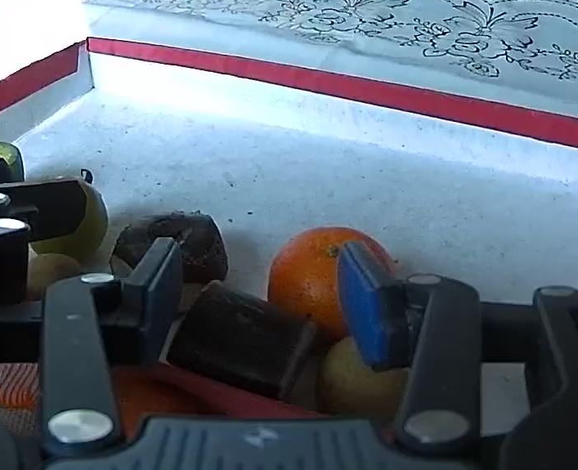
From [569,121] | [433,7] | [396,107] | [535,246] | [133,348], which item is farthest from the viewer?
[433,7]

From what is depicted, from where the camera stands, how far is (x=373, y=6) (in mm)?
502

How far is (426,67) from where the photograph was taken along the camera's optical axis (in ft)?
1.291

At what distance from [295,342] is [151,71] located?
0.222 meters

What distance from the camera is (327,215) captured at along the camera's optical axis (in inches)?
10.42

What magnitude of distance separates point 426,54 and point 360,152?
0.158 metres

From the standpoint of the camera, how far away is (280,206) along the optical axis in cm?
27.1

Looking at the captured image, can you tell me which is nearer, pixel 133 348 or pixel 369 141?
pixel 133 348

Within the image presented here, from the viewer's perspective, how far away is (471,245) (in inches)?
9.79

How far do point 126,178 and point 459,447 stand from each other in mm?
251

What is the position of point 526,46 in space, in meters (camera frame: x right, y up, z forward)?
(0.188, 0.140, 0.435)

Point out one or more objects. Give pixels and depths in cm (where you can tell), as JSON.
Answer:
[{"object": "yellowish fruit", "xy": [360, 379]}, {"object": "dark brown block", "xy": [241, 338], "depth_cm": 16.9}]

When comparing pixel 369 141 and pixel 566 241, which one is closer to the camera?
pixel 566 241

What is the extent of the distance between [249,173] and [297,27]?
219mm

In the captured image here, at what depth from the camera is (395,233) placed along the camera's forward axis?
255 mm

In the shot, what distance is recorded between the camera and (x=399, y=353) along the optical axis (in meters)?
0.103

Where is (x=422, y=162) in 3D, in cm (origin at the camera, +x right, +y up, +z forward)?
(6.6, 3.5, 29.6)

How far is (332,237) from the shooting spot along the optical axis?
199 millimetres
